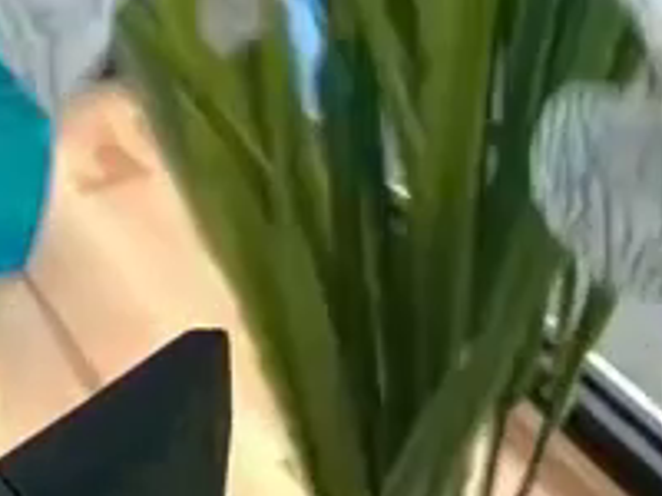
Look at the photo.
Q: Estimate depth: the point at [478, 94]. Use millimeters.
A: About 109 mm
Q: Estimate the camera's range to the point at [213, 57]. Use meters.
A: About 0.104 m
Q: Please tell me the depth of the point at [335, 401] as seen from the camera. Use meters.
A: About 0.131 m
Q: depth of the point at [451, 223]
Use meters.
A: About 0.117 m
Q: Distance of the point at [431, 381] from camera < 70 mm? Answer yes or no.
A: No
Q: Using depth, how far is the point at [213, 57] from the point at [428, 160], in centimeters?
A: About 2.6 cm
